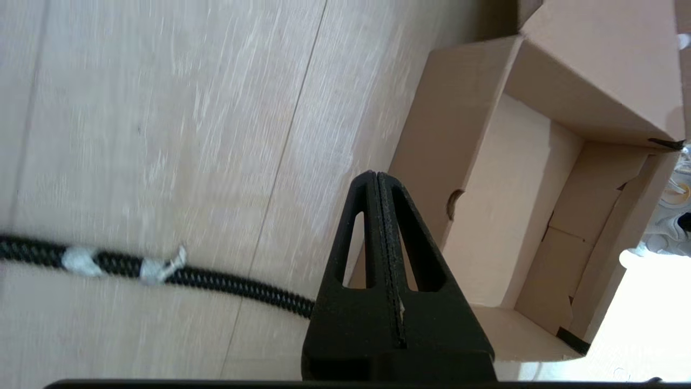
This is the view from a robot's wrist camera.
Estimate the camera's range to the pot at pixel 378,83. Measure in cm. not visible
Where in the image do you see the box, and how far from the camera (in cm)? 507,205, 50.8 centimetres
